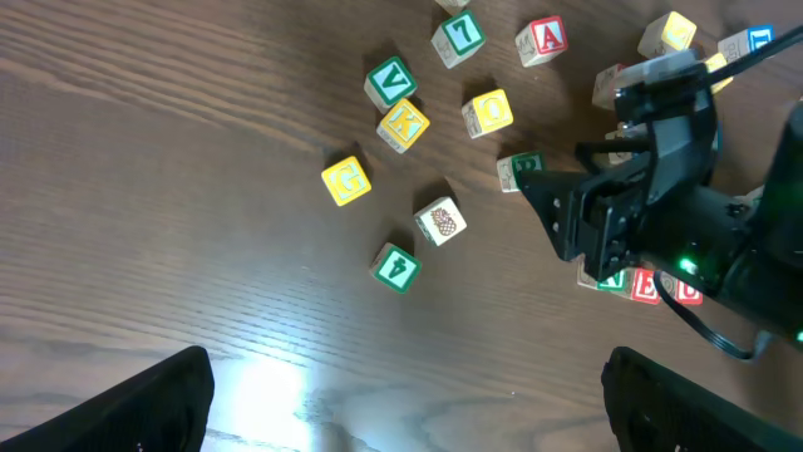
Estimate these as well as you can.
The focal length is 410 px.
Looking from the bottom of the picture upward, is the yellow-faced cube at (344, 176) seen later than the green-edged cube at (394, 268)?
yes

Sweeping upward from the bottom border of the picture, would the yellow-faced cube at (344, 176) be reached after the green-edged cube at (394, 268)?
yes

